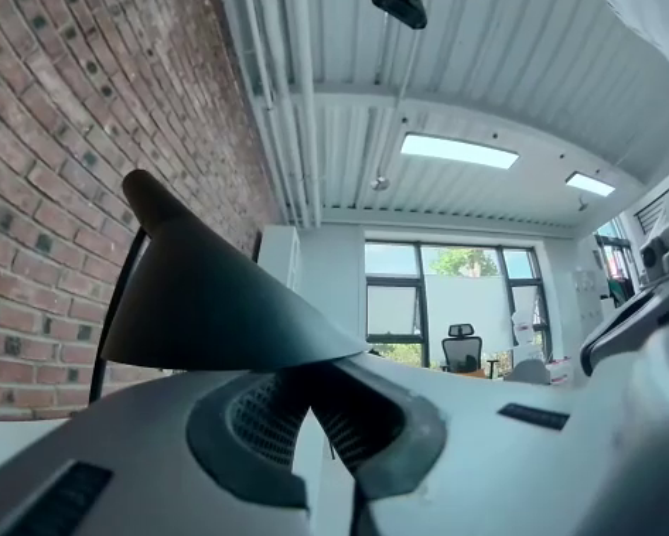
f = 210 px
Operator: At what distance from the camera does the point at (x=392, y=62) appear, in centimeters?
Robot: Along the camera's viewing axis, the point at (x=392, y=62) is 121.1 centimeters out.
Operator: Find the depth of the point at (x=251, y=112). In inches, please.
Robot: Along the camera's viewing axis, the point at (x=251, y=112) is 48.9 inches out.
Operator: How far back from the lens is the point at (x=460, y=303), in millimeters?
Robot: The z-distance from the camera to the point at (x=460, y=303) is 3306 millimeters.
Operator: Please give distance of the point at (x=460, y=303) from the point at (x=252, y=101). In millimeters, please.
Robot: Straight-line distance, the point at (x=460, y=303) to the point at (x=252, y=101): 3827 millimeters.
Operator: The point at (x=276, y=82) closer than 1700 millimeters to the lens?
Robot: yes
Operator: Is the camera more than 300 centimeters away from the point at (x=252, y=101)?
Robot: no
